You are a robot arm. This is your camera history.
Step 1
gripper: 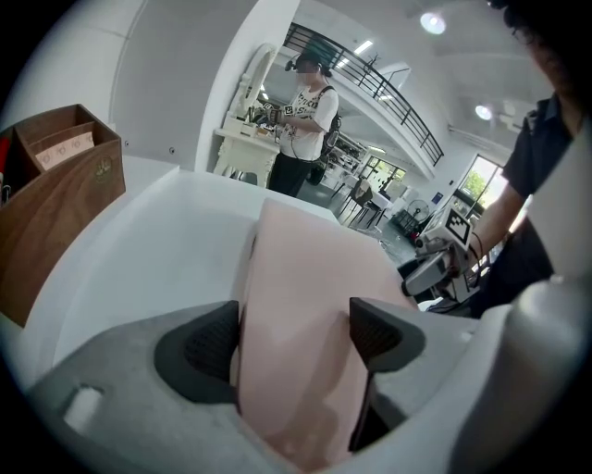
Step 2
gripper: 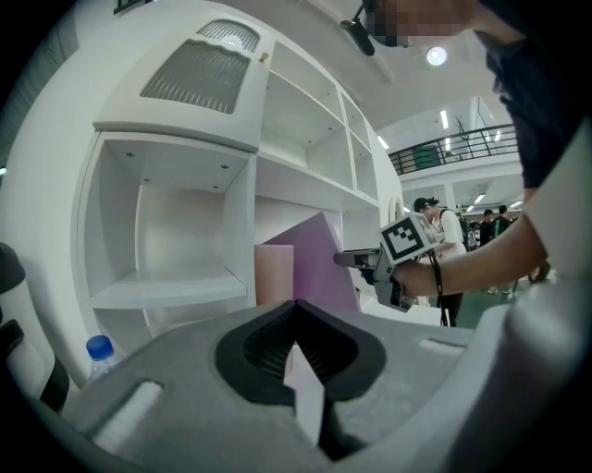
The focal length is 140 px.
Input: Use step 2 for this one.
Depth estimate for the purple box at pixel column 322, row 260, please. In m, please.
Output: 0.333 metres.
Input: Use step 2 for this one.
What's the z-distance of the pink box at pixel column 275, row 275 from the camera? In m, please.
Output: 0.256 metres.
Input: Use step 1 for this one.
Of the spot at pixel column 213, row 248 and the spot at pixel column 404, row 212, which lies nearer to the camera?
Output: The spot at pixel column 213, row 248.
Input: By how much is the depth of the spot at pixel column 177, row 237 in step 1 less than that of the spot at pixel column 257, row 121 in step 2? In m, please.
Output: 0.099 metres.
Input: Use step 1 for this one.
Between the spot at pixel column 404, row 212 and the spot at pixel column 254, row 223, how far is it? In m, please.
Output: 5.607 metres.
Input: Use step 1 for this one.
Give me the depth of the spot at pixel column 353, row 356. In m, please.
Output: 0.077 metres.
